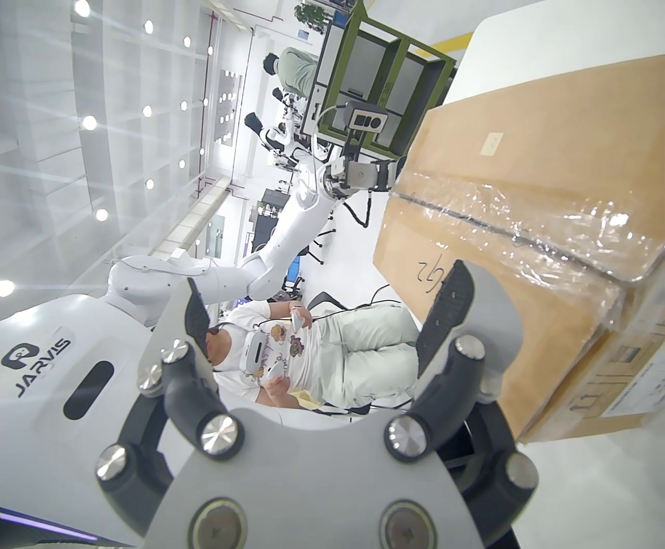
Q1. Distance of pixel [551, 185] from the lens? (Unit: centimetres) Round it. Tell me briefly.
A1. The depth of pixel [551, 185] is 15 cm.

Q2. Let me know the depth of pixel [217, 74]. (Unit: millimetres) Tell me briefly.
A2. Pixel [217, 74] lies at roughly 5544 mm from the camera.

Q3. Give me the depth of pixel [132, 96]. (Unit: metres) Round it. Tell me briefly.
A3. The depth of pixel [132, 96] is 4.00 m.

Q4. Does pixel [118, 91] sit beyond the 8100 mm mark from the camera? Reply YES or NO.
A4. NO.

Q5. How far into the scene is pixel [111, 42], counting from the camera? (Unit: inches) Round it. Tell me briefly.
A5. Seen from the camera, pixel [111, 42] lies at a depth of 133 in.

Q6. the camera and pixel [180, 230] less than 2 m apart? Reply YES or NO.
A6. NO.

